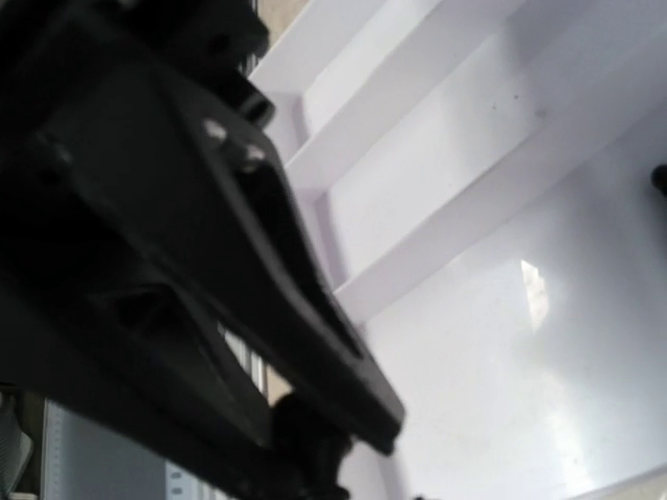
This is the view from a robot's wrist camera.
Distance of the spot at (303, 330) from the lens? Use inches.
Around 3.3 inches.
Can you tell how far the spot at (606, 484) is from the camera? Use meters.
Around 0.144 meters.
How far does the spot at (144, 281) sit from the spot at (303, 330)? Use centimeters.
Around 5.1 centimeters.
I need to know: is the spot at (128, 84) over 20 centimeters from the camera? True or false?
False.
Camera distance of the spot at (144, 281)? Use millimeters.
Around 118 millimeters.
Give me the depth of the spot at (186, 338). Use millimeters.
Around 117 millimeters.
